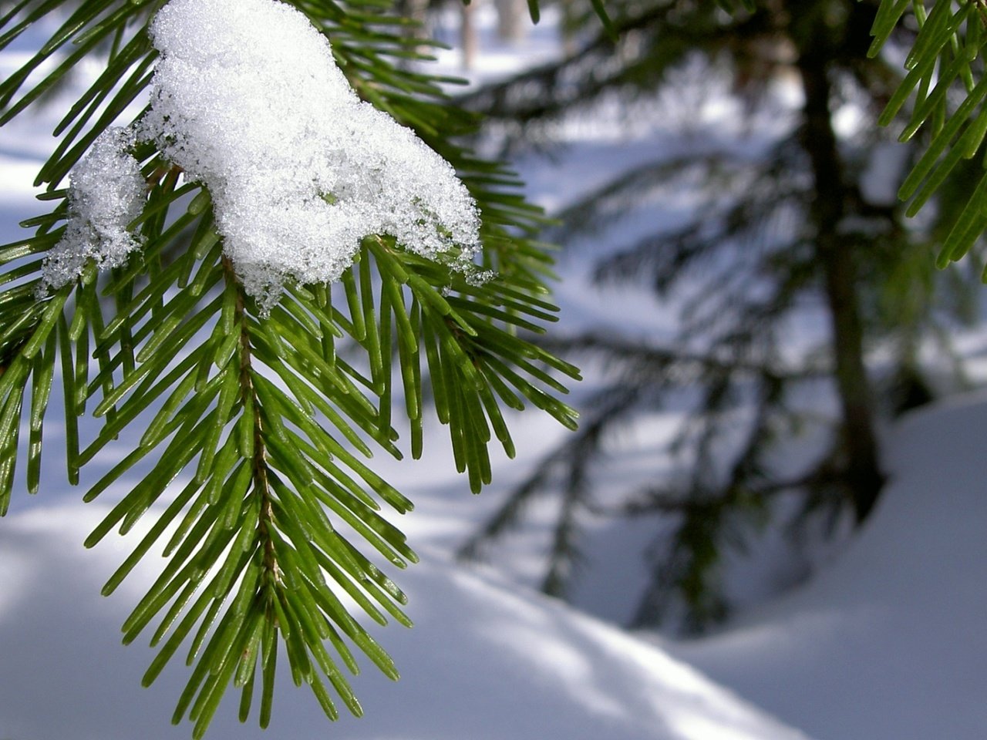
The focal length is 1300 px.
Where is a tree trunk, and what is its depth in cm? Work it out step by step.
Pixel: (837, 275)
Edge pixels: (817, 23), (864, 516)
Apparent size = √((864 - 817)² + (516 - 23)²) = 495 px
Real size ≈ 100.0 cm
Depth = focal length · real size / apparent size = 1300 · 100.0 / 495 = 262.6 cm
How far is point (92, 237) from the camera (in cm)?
111.1
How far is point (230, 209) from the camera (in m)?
1.098
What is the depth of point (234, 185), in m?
1.102
